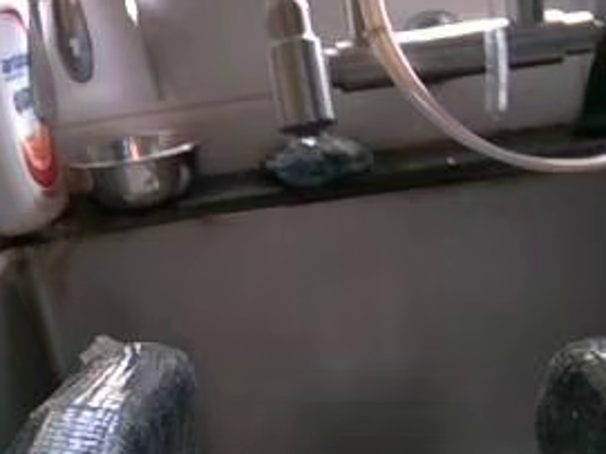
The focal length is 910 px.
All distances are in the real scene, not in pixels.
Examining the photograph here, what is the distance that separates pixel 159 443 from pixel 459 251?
1.630 ft

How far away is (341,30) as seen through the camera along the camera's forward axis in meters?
0.56

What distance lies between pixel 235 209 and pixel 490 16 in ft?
0.66

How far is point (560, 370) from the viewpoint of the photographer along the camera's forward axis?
96 millimetres

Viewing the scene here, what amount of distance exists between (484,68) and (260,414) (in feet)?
0.87

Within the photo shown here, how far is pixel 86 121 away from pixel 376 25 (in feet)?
0.65

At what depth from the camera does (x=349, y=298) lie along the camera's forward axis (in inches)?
22.46

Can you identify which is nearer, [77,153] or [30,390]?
[30,390]

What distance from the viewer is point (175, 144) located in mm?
598

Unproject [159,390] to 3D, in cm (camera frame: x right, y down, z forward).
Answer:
(-1.4, 1.5, 8.3)

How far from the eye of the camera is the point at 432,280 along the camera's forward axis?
56.8cm

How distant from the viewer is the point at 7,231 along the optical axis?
1.761 ft

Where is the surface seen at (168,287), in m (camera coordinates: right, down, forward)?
(-0.086, 0.039, 0.567)

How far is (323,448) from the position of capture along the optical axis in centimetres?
59.6

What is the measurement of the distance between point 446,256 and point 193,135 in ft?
0.60

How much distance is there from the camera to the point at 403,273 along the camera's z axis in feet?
1.86

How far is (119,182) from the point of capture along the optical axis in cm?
55.4

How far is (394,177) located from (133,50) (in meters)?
0.19

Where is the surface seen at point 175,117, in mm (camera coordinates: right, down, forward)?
(-84, -71, 595)
